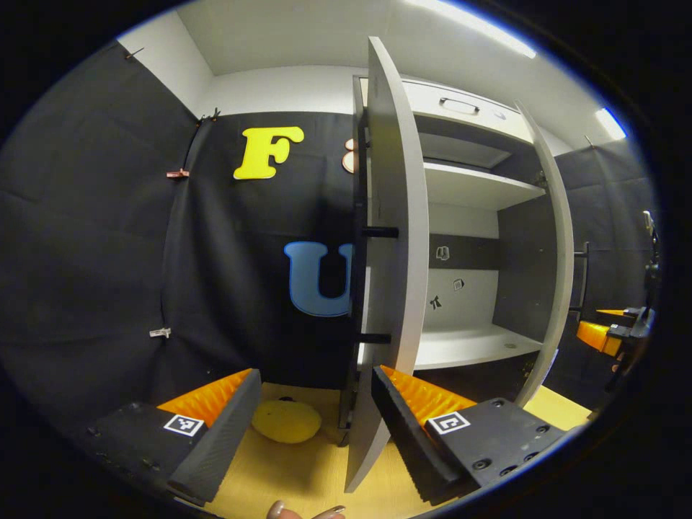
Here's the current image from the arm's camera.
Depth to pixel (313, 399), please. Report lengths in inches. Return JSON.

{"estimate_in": 28.8}

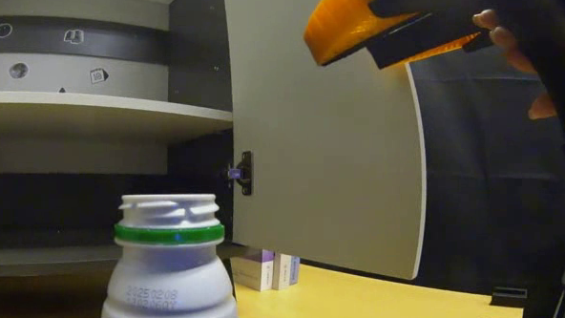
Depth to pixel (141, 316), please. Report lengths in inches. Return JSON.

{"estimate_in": 2.9}

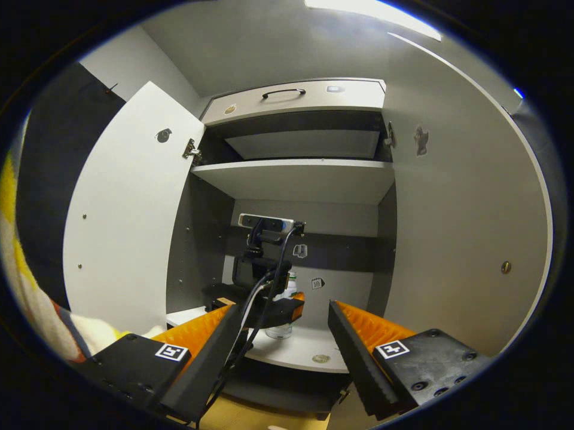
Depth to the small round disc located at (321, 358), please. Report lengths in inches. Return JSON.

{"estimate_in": 11.3}

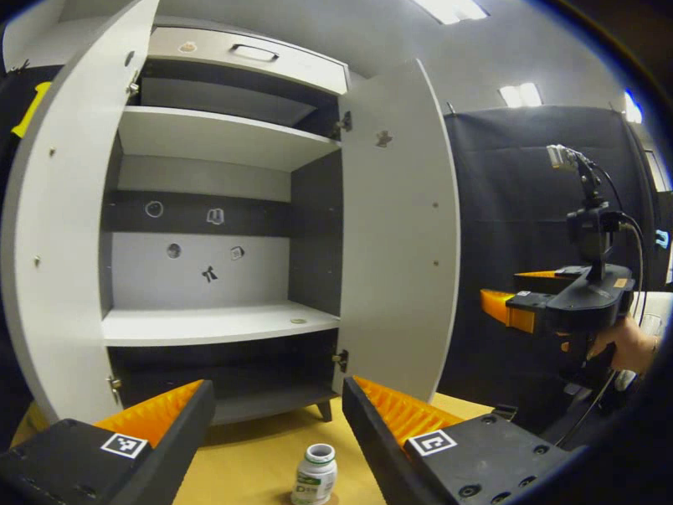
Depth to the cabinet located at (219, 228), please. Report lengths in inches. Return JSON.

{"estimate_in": 26.2}

